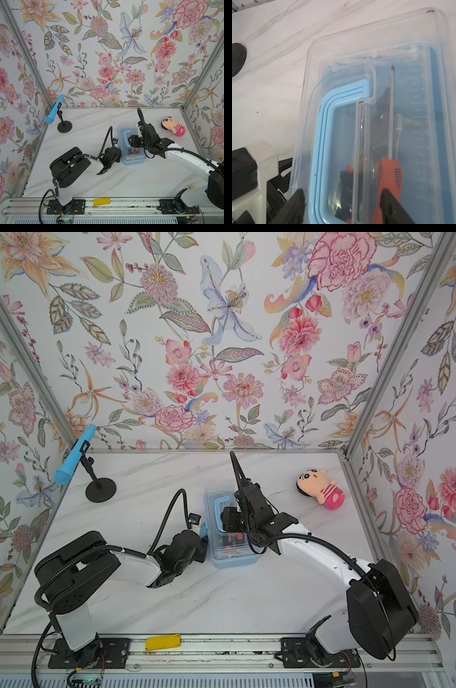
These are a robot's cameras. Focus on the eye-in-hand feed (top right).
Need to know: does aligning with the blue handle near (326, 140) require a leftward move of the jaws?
yes
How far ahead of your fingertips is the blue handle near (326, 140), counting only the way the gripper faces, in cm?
Roughly 4.8 cm ahead of the tips.
